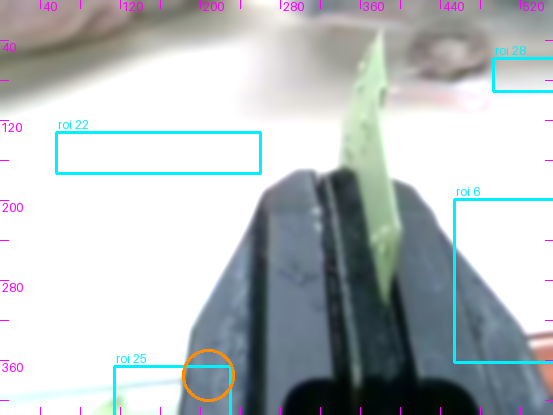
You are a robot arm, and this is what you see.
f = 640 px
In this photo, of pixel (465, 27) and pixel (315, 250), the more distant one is pixel (465, 27).
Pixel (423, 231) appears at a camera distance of 7.7 centimeters.
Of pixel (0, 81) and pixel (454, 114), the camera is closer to pixel (454, 114).
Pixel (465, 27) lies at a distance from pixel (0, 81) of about 27.1 centimeters.
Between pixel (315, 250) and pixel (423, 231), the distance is 1.4 centimeters.
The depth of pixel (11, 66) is 37.6 centimeters.
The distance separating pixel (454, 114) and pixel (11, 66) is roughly 26.1 centimeters.
